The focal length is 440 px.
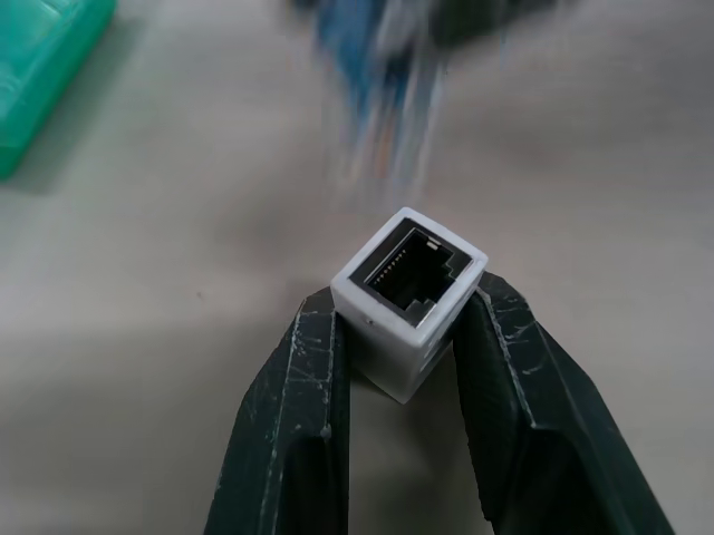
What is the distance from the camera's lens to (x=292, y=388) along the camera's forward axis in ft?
0.218

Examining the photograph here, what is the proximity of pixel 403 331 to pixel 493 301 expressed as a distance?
2.1cm

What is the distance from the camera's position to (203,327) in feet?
0.322

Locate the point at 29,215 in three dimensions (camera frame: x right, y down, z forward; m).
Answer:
(-0.091, -0.015, 0.120)

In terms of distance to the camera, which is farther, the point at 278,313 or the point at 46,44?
the point at 46,44

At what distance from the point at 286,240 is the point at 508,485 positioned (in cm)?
7.1

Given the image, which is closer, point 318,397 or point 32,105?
point 318,397

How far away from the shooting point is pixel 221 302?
101mm

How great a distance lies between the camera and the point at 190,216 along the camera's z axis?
4.57 inches

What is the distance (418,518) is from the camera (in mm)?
76

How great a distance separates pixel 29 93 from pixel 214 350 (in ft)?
0.297

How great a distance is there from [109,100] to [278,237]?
0.089 m

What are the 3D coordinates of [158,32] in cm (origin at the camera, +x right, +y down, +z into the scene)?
(-7.6, -9.1, 16.7)

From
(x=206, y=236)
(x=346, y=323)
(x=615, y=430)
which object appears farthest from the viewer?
(x=206, y=236)

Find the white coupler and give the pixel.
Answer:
(409, 299)

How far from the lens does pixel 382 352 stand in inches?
3.33

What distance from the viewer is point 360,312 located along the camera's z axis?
7.9 cm

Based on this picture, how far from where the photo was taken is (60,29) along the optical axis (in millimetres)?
126
